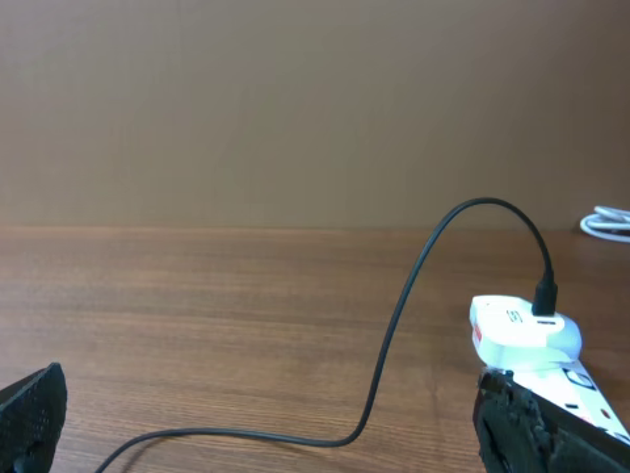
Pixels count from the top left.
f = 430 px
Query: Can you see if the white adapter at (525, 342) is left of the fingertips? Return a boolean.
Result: False
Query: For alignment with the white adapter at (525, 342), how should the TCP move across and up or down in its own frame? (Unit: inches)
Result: Right 7.1 in, down 4.9 in.
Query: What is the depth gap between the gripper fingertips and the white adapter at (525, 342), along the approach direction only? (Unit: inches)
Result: Approx. 6.9 in.
